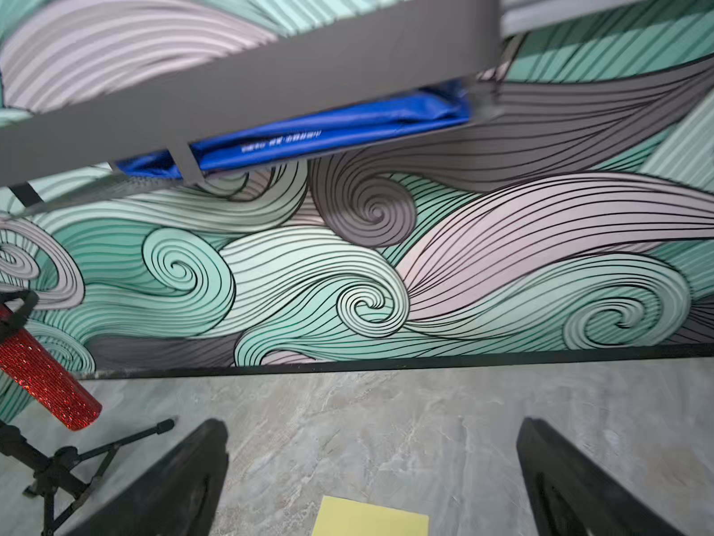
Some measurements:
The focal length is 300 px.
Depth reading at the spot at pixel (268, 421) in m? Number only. 0.440
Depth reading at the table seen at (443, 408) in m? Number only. 0.382
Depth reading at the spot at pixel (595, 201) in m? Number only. 0.340
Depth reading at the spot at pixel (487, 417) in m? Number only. 0.359
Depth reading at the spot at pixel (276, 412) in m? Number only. 0.447
